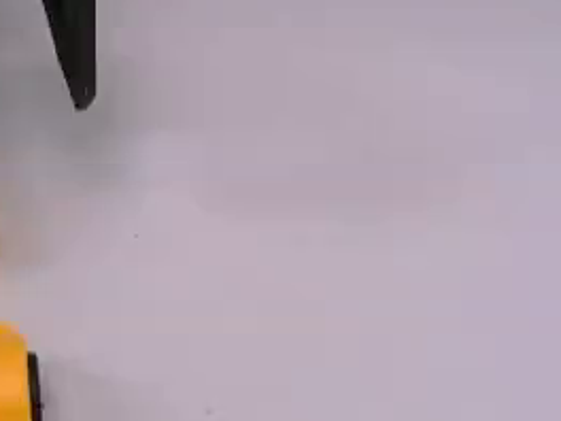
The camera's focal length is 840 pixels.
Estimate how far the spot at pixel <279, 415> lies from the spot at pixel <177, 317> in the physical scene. 4.6 centimeters
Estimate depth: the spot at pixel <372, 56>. 38.8 centimeters
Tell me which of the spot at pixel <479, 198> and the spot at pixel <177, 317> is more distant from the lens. the spot at pixel <479, 198>
